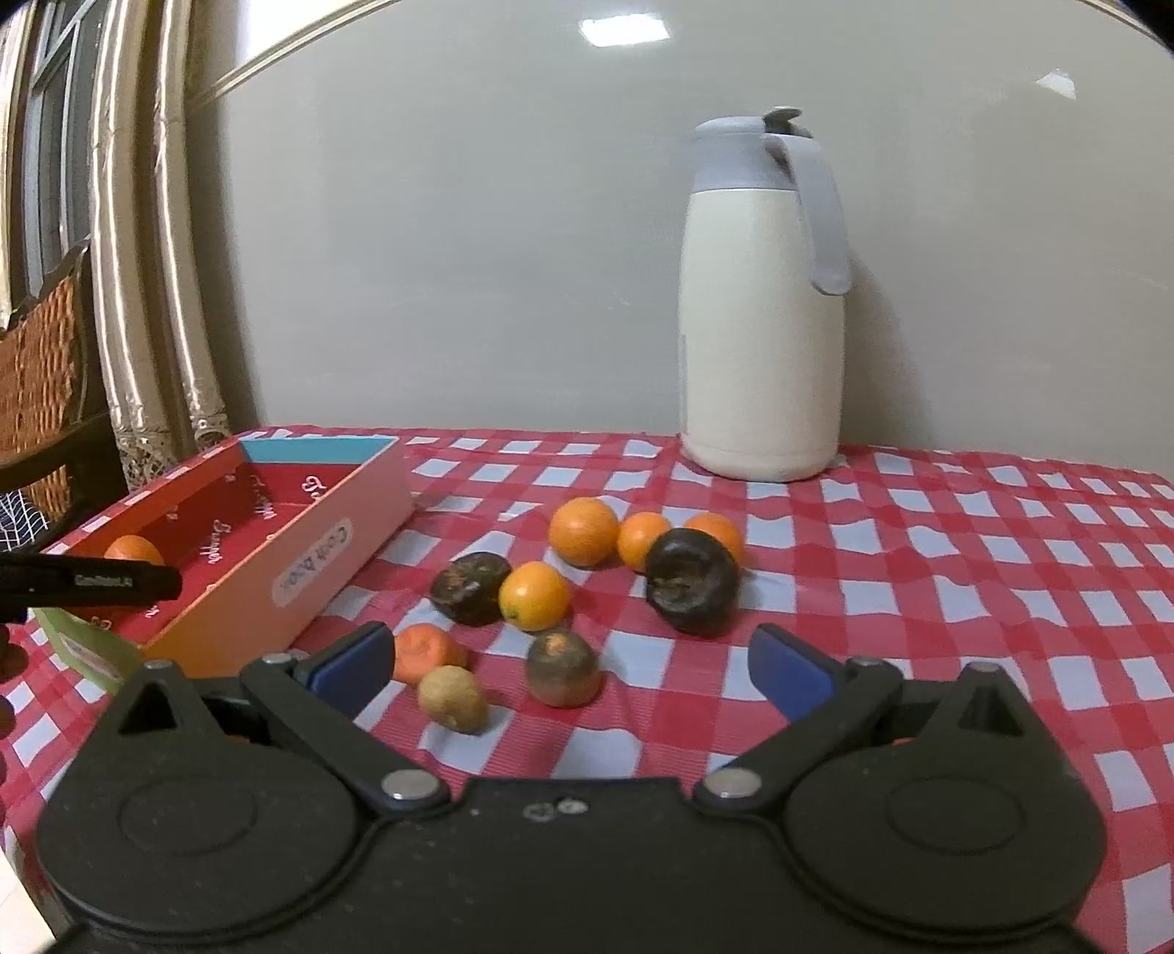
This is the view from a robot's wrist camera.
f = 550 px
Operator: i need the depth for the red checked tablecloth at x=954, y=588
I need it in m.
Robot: 0.239m
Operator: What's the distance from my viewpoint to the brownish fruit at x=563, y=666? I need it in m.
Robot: 0.201m
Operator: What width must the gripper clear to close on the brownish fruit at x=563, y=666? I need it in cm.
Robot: 3.0cm
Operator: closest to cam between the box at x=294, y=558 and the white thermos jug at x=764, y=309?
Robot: the box
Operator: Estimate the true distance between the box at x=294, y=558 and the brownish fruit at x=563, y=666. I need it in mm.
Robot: 151mm
